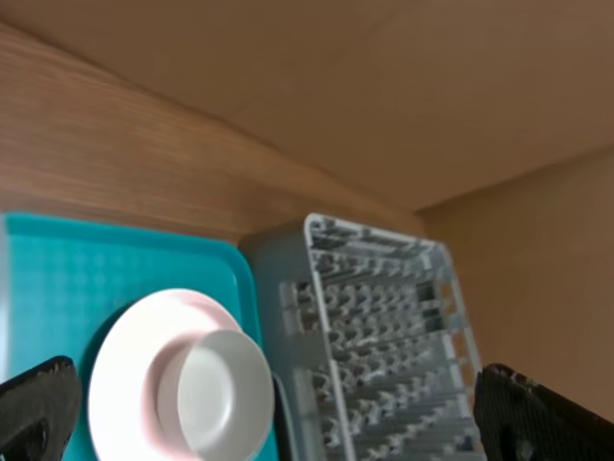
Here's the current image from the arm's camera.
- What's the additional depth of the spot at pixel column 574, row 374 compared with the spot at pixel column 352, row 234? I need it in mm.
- 299 mm
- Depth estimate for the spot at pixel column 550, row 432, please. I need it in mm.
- 73 mm
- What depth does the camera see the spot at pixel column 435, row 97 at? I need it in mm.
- 593 mm
